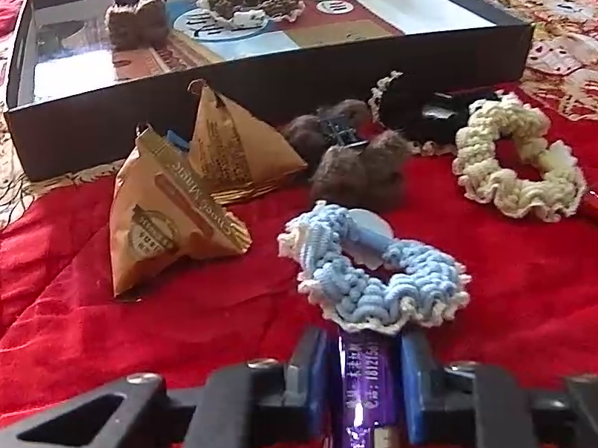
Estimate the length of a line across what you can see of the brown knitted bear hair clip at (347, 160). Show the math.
True size ≈ 4.4 cm
Edge pixels: (311, 177), (402, 137)
Size in the image = √((402 − 311)² + (177 − 137)²) = 99 px
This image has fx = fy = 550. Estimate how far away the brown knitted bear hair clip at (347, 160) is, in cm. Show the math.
Depth = focal length × true size ÷ size in the image = 550 × 4.4 ÷ 99 = 24.4 cm
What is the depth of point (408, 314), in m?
0.152
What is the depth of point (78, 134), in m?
0.238
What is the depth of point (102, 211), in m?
0.226
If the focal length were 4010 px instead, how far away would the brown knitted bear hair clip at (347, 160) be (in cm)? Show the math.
Depth = focal length × true size ÷ size in the image = 4010 × 4.4 ÷ 99 = 178.2 cm
